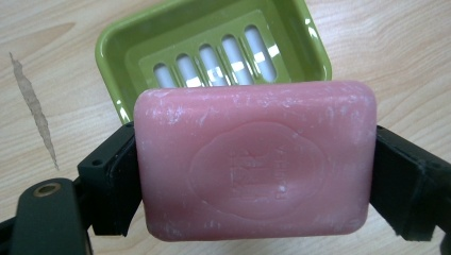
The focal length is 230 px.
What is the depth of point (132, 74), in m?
0.157
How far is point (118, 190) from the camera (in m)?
0.071
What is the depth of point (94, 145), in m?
0.172
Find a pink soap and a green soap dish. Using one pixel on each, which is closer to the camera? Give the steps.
Pink soap: pixel (255, 162), depth ~ 7.3 cm
Green soap dish: pixel (124, 39), depth ~ 14.3 cm
Compare the depths: 7.3 < 14.3
Closer: pink soap
